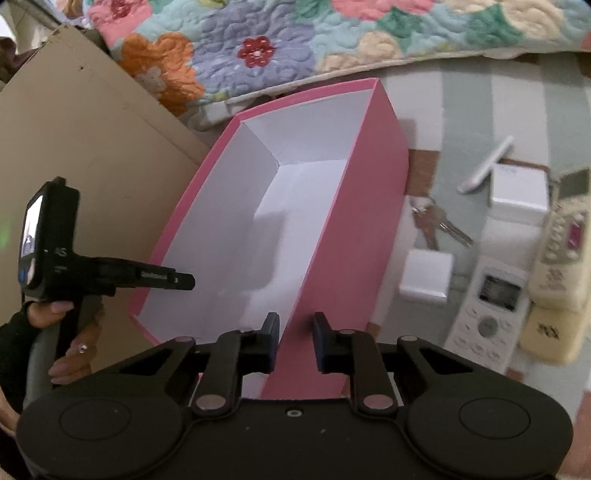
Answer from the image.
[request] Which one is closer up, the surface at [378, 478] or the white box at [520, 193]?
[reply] The surface at [378, 478].
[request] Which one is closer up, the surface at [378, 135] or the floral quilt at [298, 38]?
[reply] The surface at [378, 135].
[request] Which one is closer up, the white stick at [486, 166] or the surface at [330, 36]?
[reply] The white stick at [486, 166].
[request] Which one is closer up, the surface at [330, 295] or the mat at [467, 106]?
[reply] The surface at [330, 295].
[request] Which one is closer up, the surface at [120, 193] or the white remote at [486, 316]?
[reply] The white remote at [486, 316].
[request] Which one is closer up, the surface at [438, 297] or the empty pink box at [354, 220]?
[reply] The empty pink box at [354, 220].
